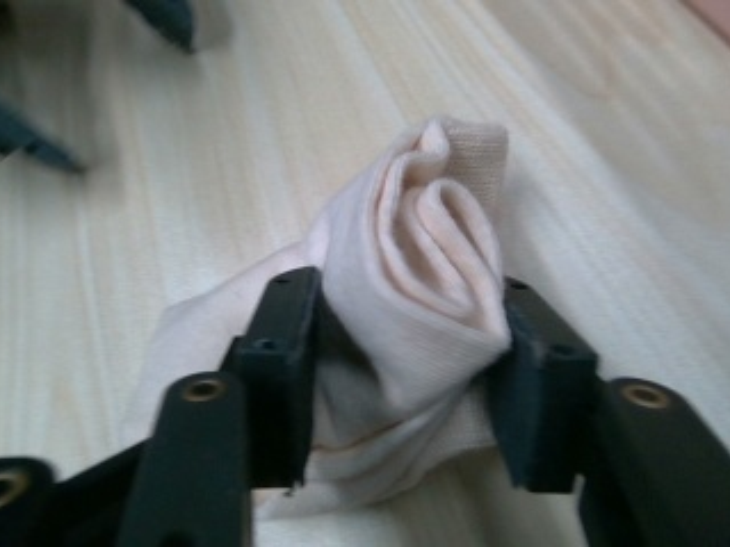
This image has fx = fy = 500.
The spot at (471, 172) lies at roughly 3.9in from the camera.
From where the picture was taken, the spot at (395, 493) is about 3.5in away.
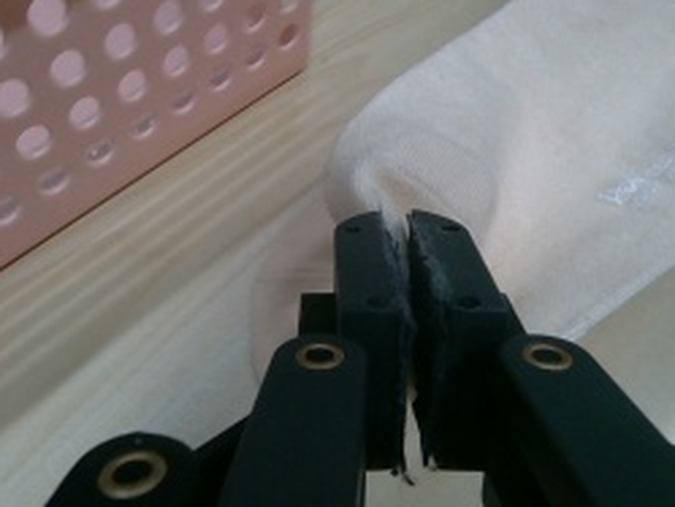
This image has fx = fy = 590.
The spot at (467, 500) lies at roughly 5.8in from the camera.
From where the picture was taken, the spot at (172, 378) is about 6.3in away.
